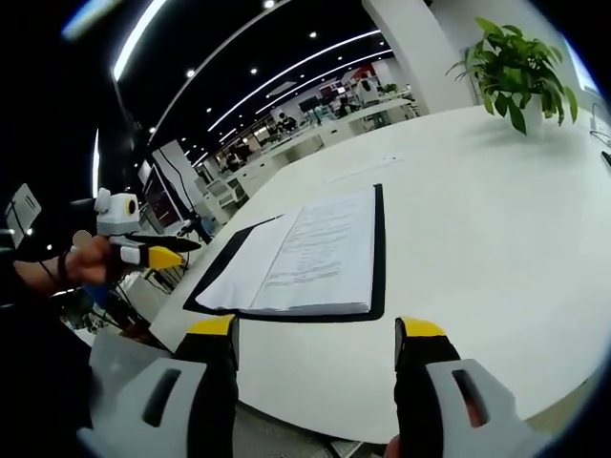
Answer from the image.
Estimate depth: the folder at (376, 258). In centimeters, please. No need to be exact. Don't use digits.
Answer: Twenty-six centimetres
is the spot at (250, 278) nearer to camera compared to the spot at (335, 348)
Answer yes or no.
Answer: No
Need to know how much deeper the spot at (294, 64) is than the spot at (153, 242). In centimeters, please. No need to be exact. Don't use digits.
Answer: Three hundred forty centimetres
Quick one: the spot at (293, 254) nearer the lens than the spot at (316, 119)? Answer yes or no.
Answer: Yes
What distance separates the folder at (376, 258) from the spot at (335, 348) (centimeters)? No need to be exact. Don't use digits.
Answer: Thirteen centimetres
Guess how far the spot at (398, 79) is from the lens. In centimeters, please. No need to be exact. Don't use digits.
Answer: Four hundred ninety-four centimetres
